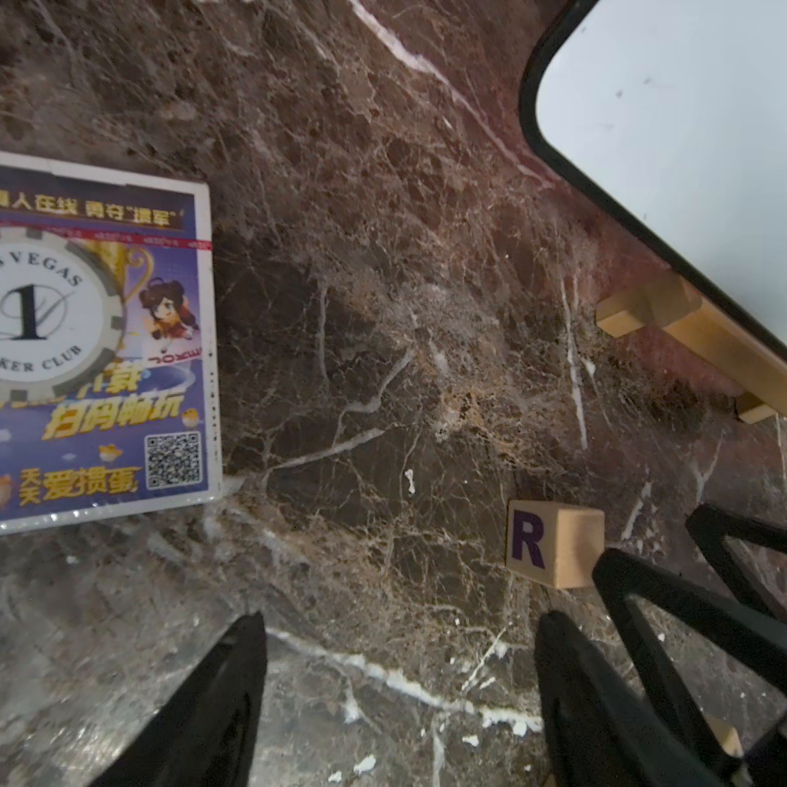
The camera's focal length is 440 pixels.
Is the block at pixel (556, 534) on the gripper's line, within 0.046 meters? No.
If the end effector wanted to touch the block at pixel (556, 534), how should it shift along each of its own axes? 0.065 meters right, 0.043 meters down, 0.070 meters forward.
